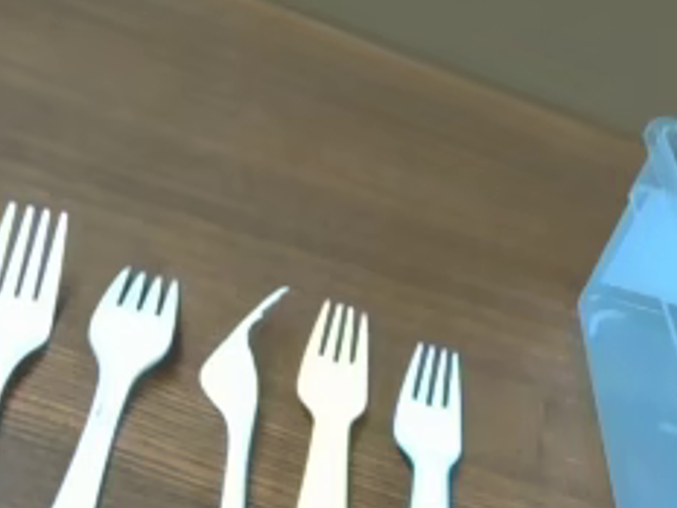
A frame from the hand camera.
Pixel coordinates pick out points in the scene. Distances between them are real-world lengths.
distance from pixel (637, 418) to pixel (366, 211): 16.4cm.
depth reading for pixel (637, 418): 35.8cm.
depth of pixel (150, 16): 54.5cm.
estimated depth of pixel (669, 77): 60.0cm.
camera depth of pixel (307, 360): 36.1cm.
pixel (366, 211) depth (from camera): 45.8cm.
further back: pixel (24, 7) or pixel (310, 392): Pixel (24, 7).
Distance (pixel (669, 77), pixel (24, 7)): 39.4cm.
